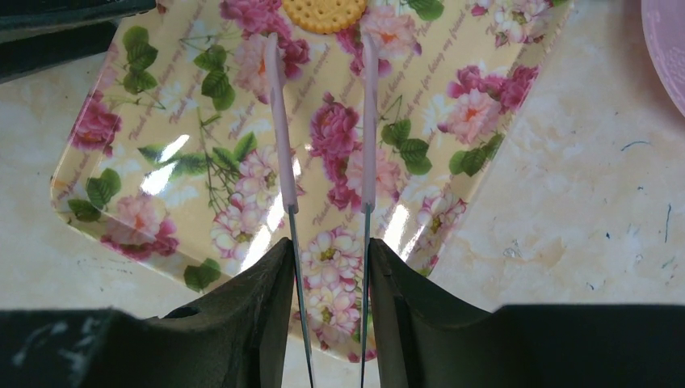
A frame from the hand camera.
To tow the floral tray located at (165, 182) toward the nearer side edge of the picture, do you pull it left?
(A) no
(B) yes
B
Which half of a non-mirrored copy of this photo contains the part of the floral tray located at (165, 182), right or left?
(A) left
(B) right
A
